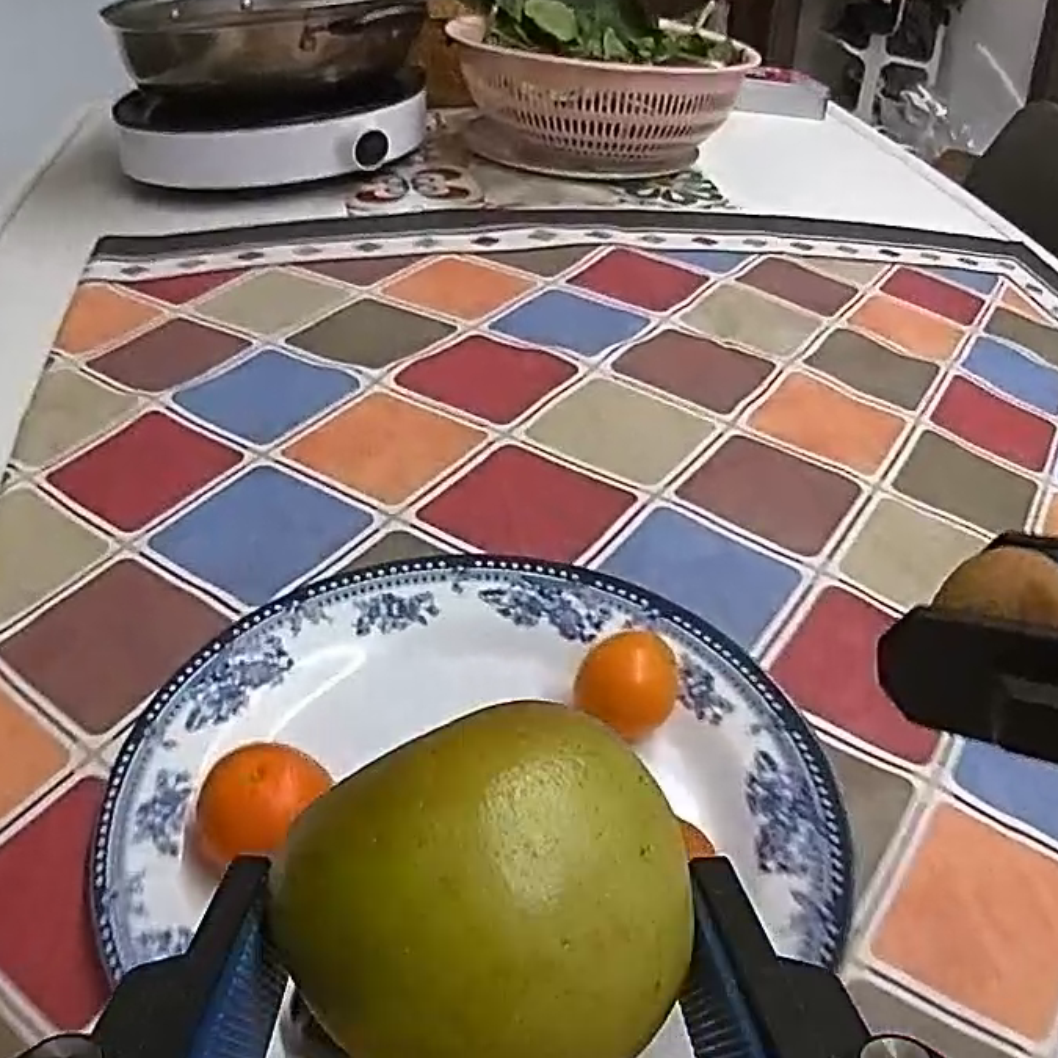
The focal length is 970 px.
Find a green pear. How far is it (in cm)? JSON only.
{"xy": [485, 902], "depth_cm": 8.7}
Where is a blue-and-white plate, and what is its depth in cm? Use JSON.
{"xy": [380, 654], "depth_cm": 31.8}
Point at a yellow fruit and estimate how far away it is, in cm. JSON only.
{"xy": [1007, 583], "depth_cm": 12.8}
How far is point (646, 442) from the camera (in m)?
0.418
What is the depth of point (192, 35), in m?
0.552
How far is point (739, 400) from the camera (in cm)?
44.8
